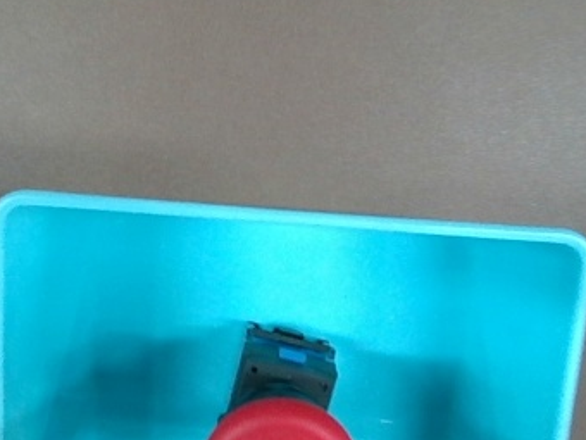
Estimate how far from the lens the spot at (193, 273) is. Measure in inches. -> roughly 9.0 inches
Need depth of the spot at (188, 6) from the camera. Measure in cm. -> roughly 22.0 centimetres
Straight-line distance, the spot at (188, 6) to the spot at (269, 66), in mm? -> roughly 33 millimetres
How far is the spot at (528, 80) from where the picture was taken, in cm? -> roughly 22.7 centimetres
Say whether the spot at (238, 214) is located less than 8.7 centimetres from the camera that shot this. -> no
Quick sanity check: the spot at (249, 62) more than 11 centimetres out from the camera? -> yes
